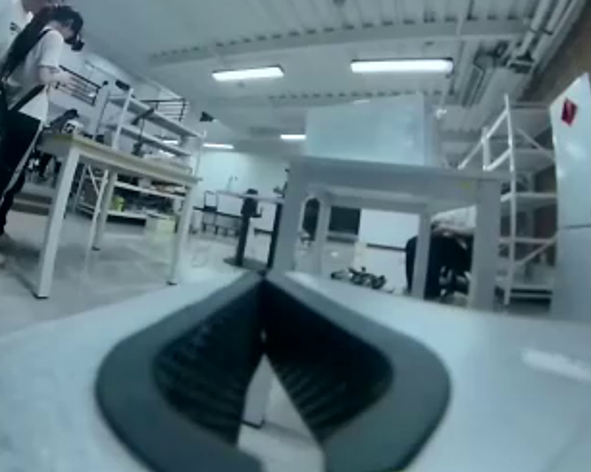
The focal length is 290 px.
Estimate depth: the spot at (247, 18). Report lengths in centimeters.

263 cm.

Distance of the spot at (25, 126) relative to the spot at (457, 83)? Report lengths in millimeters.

4906 mm.

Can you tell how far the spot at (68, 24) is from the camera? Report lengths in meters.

0.94 m.

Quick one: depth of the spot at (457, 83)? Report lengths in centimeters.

368 cm.

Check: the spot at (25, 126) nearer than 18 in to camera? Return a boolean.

False

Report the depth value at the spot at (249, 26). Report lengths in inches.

109 in.

